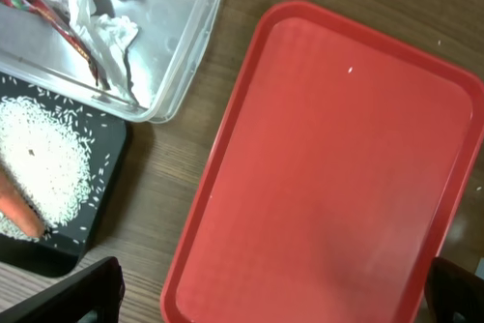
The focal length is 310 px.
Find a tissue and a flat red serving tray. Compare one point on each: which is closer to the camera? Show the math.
Tissue: at (112, 32), depth ≈ 33.0 cm
Flat red serving tray: at (355, 162), depth ≈ 37.8 cm
Depths: 33.0 < 37.8
Closer to the camera: tissue
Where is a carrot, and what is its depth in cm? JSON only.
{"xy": [2, 186], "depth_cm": 32.1}
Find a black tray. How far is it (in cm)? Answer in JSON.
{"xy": [102, 197], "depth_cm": 34.4}
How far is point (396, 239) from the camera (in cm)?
38.9
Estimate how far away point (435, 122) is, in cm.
38.4
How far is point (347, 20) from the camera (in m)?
0.354
